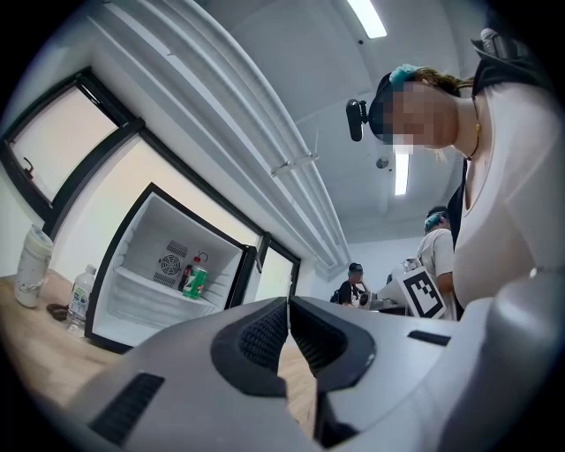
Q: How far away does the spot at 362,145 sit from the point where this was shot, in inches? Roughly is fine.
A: 69 inches, roughly.
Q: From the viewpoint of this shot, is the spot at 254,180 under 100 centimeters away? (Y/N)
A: N.
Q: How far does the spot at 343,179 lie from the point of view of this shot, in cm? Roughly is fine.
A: Roughly 239 centimeters.
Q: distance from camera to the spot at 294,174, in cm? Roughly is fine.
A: I'd say 113 centimeters.
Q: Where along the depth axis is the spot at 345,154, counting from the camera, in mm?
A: Maybe 1960 millimeters.
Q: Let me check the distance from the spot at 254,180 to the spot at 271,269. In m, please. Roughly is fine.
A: 1.10 meters or so.
